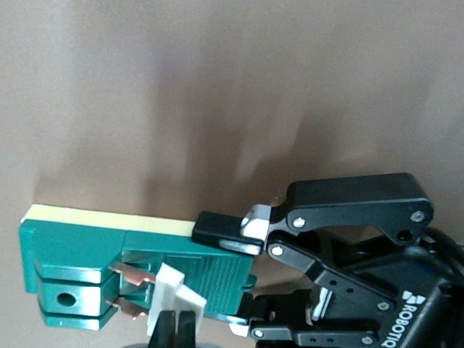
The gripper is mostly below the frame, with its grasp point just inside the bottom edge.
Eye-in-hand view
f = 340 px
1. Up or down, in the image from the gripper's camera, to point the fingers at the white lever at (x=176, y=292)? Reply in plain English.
To point straight at the white lever at (x=176, y=292), the robot's hand shifts in its camera picture up.
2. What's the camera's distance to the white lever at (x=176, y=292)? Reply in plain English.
Along the camera's viewing axis, the white lever at (x=176, y=292) is 15.4 centimetres out.
